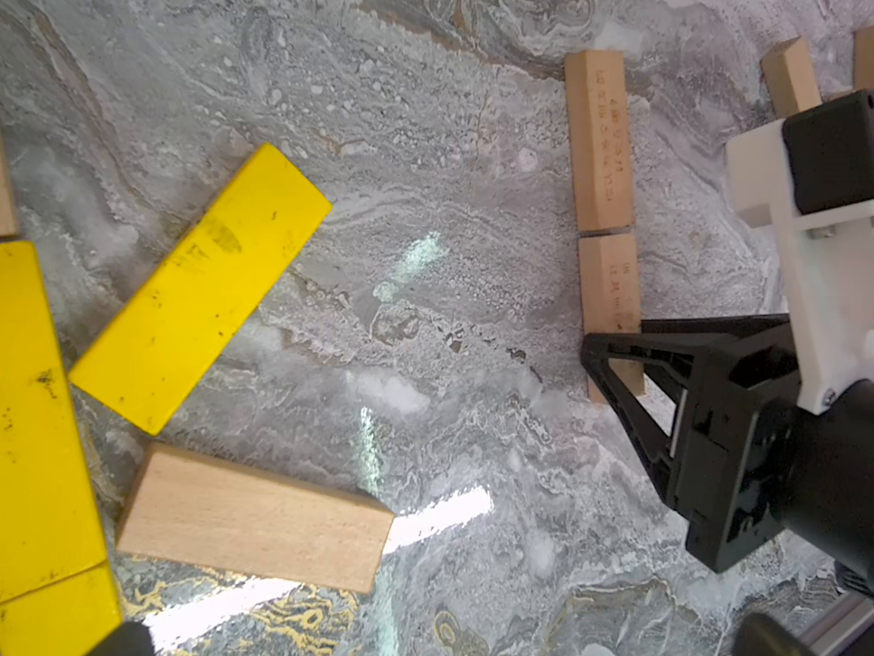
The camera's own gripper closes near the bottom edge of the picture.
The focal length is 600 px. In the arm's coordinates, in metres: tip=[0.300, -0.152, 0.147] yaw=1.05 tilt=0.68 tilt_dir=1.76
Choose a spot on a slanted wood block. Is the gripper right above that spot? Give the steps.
Slanted wood block: pixel (257, 516)
Where the gripper would land: (248, 446)
Gap right in the picture ≈ -0.001 m
Gap up in the picture ≈ -0.019 m
Picture right, in the arm's axes = (cos(yaw), sin(yaw)) = (cos(1.05), sin(1.05)) = (0.498, 0.867)
Picture up, in the arm's axes = (-sin(yaw), cos(yaw)) = (-0.867, 0.498)
Move = gap right · picture right + gap up · picture up = -0.001 · (0.498, 0.867) + (-0.019) · (-0.867, 0.498) = (0.016, -0.010) m
Goal = tip + move = (0.300, -0.152) + (0.016, -0.010) = (0.316, -0.162) m
Length of the move = √(0.016² + (-0.010)²) = 0.019 m
Lined up (within 0.02 m)? 0.019 < 0.02, so yes
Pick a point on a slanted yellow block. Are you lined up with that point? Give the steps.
Slanted yellow block: pixel (202, 286)
Where the gripper would land: (248, 446)
Gap right in the picture ≈ -0.016 m
Gap up in the picture ≈ 0.053 m
Picture right, in the arm's axes = (cos(yaw), sin(yaw)) = (cos(1.05), sin(1.05)) = (0.498, 0.867)
Picture up, in the arm's axes = (-sin(yaw), cos(yaw)) = (-0.867, 0.498)
Move = gap right · picture right + gap up · picture up = -0.016 · (0.498, 0.867) + 0.053 · (-0.867, 0.498) = (-0.054, 0.013) m
Goal = tip + move = (0.300, -0.152) + (-0.054, 0.013) = (0.246, -0.139) m
Length of the move = √((-0.054)² + 0.013²) = 0.056 m
Lined up (within 0.02 m)? 0.056 ≥ 0.02, so no
